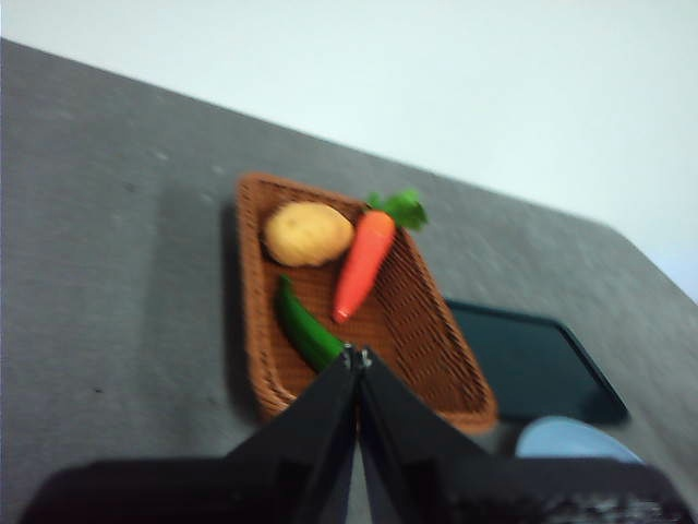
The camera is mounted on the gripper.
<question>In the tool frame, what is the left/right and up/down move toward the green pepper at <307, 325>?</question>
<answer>4.1cm left and 11.8cm down</answer>
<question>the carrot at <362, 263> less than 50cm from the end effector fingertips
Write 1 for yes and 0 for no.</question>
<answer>1</answer>
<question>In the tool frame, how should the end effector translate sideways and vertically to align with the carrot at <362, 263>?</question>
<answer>0.5cm right and 9.7cm down</answer>
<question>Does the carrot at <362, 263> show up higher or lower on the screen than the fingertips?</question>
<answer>higher</answer>
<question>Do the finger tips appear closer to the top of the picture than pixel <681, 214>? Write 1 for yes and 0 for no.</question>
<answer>0</answer>
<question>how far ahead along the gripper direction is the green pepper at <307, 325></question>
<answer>24.5cm</answer>
